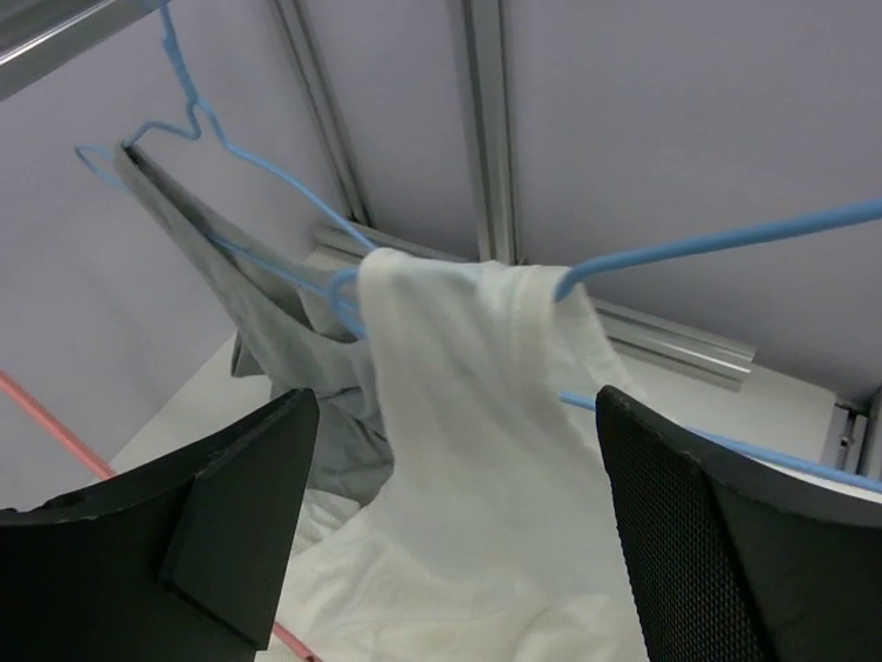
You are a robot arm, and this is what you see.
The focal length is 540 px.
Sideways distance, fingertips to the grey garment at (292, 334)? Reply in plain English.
Relative to the jaws, the side-to-side position of the grey garment is 136 millimetres to the left.
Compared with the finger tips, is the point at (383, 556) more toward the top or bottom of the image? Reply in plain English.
The point at (383, 556) is closer to the bottom edge than the finger tips.
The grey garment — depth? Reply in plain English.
The range from the camera to the grey garment is 462 millimetres.
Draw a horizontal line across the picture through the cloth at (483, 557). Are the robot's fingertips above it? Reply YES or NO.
YES.
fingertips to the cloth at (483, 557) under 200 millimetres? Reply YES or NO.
NO
